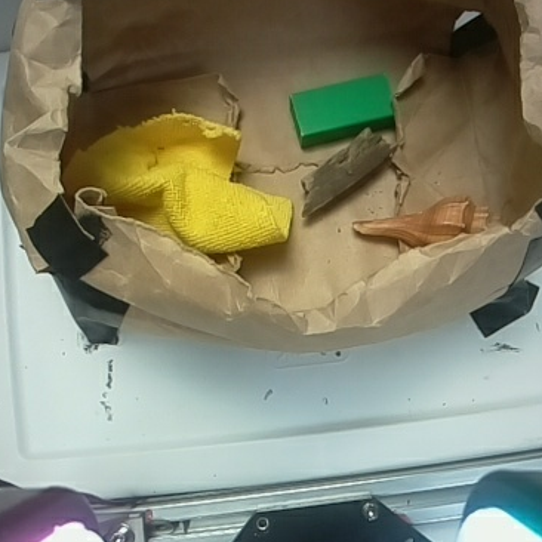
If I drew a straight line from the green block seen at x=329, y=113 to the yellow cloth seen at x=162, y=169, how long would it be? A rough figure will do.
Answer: 4 inches
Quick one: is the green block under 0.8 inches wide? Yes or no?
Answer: no
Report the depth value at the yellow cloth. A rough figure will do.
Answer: 10 inches
